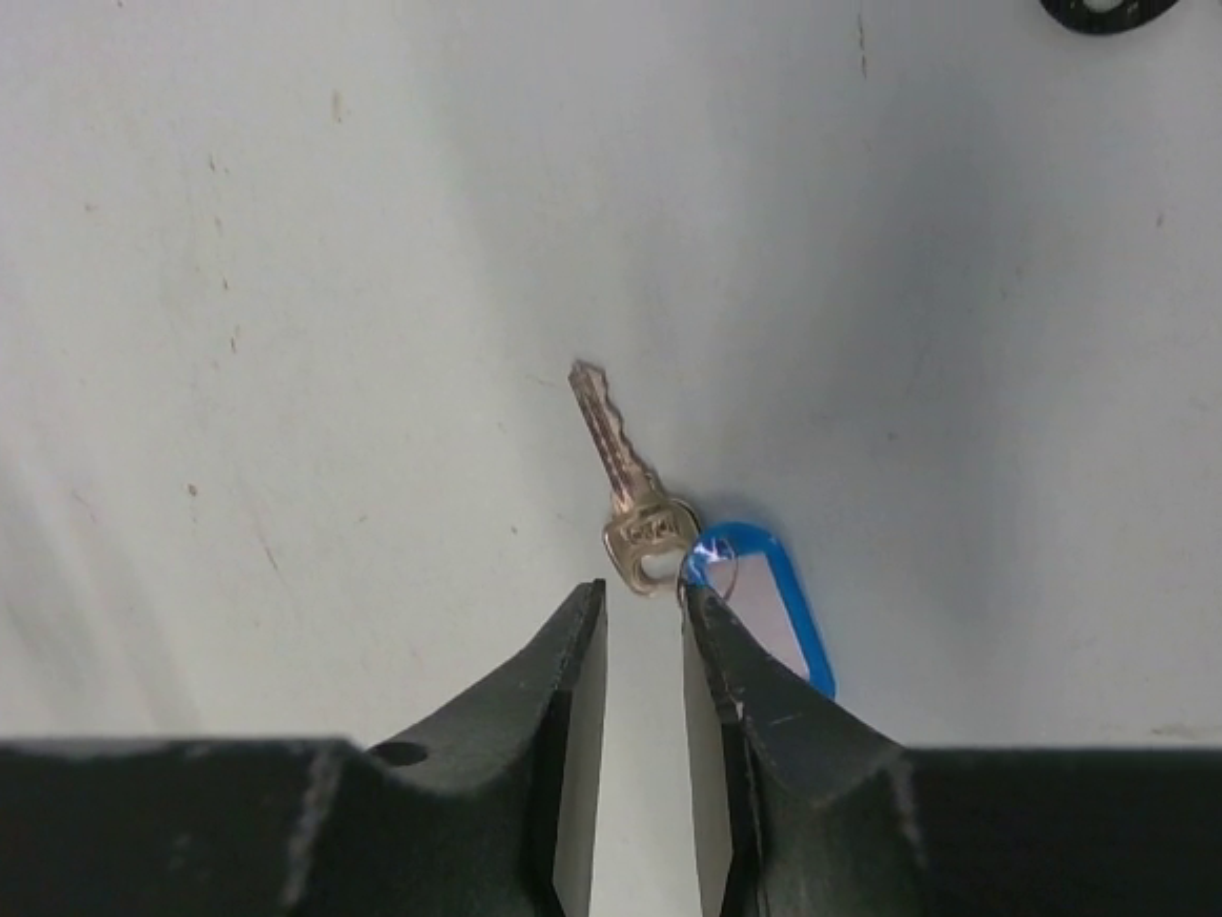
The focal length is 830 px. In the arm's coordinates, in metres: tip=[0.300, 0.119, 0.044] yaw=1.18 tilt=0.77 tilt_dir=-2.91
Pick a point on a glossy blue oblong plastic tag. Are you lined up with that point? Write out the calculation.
Glossy blue oblong plastic tag: pixel (737, 558)
Going straight down, the gripper lands at: (709, 558)
Gap right in the picture ≈ 0.005 m
Gap up in the picture ≈ 0.000 m
Picture right, in the arm's axes = (cos(yaw), sin(yaw)) = (cos(1.18), sin(1.18)) = (0.381, 0.925)
Picture up, in the arm's axes = (-sin(yaw), cos(yaw)) = (-0.925, 0.381)
Move = gap right × picture right + gap up × picture up = 0.005 × (0.381, 0.925) + 0.000 × (-0.925, 0.381) = (0.002, 0.005) m
New position = tip + move = (0.300, 0.119) + (0.002, 0.005) = (0.302, 0.124) m
Length of the move = √(0.002² + 0.005²) = 0.005 m
Lined up (within 0.02 m)? 0.005 < 0.02, so yes
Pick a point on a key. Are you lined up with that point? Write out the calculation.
Key: pixel (653, 524)
Going straight down, the gripper lands at: (709, 558)
Gap right in the picture ≈ -0.015 m
Gap up in the picture ≈ 0.005 m
Picture right, in the arm's axes = (cos(yaw), sin(yaw)) = (cos(1.18), sin(1.18)) = (0.381, 0.925)
Picture up, in the arm's axes = (-sin(yaw), cos(yaw)) = (-0.925, 0.381)
Move = gap right × picture right + gap up × picture up = -0.015 × (0.381, 0.925) + 0.005 × (-0.925, 0.381) = (-0.010, -0.012) m
New position = tip + move = (0.300, 0.119) + (-0.010, -0.012) = (0.290, 0.107) m
Length of the move = √((-0.010)² + (-0.012)²) = 0.016 m
Lined up (within 0.02 m)? 0.016 < 0.02, so yes
